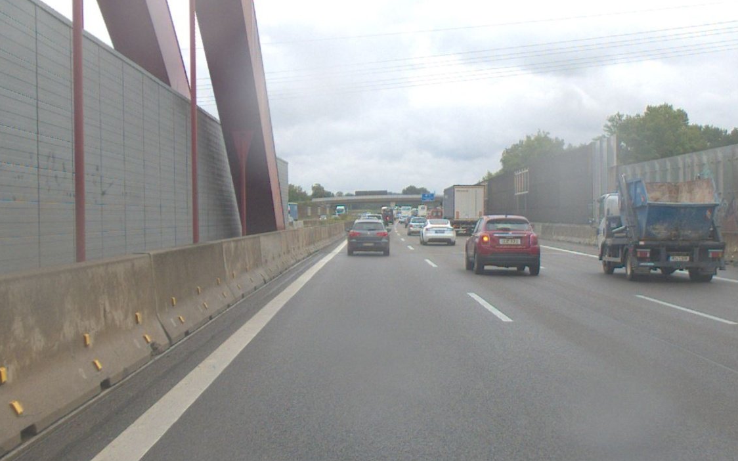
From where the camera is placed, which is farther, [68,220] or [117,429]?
[68,220]

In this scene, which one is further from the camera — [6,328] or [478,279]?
[478,279]

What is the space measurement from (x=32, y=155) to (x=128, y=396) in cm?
796

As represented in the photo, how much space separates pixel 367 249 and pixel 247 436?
33987 mm

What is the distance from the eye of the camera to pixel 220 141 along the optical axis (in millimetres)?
36861

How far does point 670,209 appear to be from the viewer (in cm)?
2541

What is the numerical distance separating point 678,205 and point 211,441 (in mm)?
20057

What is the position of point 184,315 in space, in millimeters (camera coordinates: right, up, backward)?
(-2288, -1001, -13216)

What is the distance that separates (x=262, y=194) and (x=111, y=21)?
33.0 feet

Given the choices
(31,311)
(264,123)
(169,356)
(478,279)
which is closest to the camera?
(31,311)

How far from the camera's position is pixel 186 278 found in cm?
1377

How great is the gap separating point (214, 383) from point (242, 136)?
2488 cm

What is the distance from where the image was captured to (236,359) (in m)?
11.4

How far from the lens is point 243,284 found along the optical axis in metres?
19.3

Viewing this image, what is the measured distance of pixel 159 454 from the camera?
6779mm

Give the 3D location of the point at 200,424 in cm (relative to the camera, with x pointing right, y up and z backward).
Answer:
(-126, -138, -795)

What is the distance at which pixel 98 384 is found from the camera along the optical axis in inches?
340

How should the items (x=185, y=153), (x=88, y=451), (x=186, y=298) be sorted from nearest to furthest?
1. (x=88, y=451)
2. (x=186, y=298)
3. (x=185, y=153)

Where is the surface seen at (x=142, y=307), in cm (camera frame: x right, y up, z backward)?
(-236, -76, -1106)

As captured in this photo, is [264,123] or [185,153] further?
[264,123]

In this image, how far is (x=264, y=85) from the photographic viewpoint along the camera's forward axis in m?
34.0

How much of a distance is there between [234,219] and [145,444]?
33709 mm

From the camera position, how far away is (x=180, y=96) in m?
28.9
